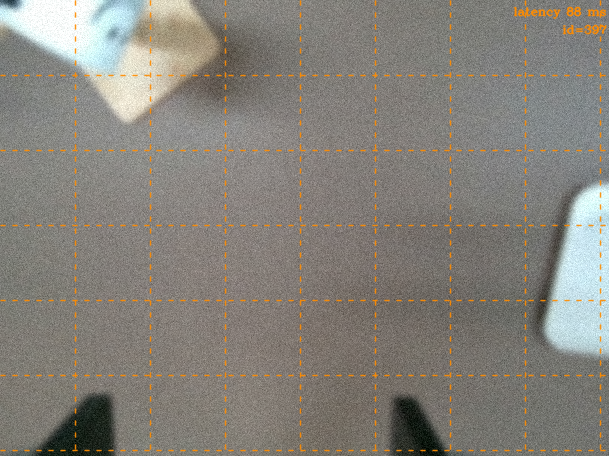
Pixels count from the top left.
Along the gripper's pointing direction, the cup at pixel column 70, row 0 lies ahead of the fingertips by 167 mm.
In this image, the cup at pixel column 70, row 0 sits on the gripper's left.
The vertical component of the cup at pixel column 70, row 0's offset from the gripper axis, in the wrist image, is 211 mm up.
